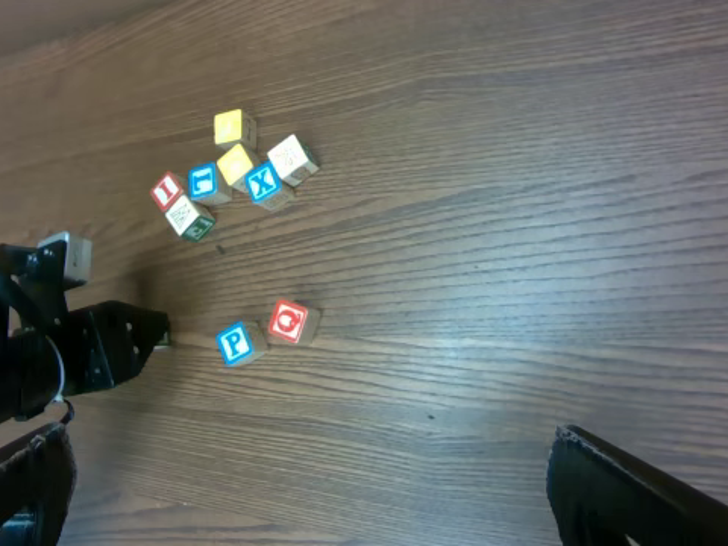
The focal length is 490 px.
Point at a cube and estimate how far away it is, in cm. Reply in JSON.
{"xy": [293, 323], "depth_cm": 40.8}
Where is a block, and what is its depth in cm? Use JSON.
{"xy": [290, 156], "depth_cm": 43.1}
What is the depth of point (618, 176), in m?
0.351
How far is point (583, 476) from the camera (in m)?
0.083
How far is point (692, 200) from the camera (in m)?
0.331
